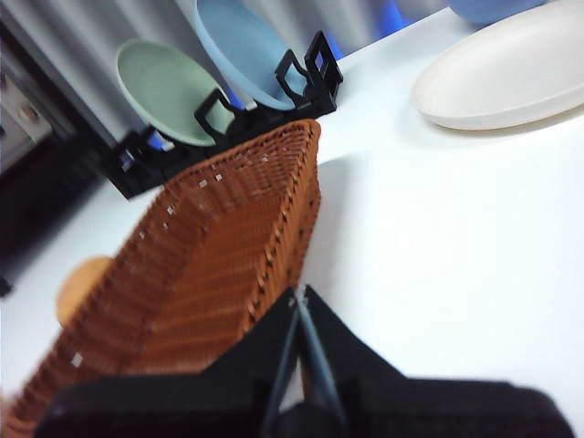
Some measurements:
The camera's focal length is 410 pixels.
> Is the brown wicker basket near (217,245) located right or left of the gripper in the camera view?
Left
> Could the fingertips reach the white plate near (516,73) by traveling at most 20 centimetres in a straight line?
No
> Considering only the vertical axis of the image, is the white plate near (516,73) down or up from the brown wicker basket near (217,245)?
Up
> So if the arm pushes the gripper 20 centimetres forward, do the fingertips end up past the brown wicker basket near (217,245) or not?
No
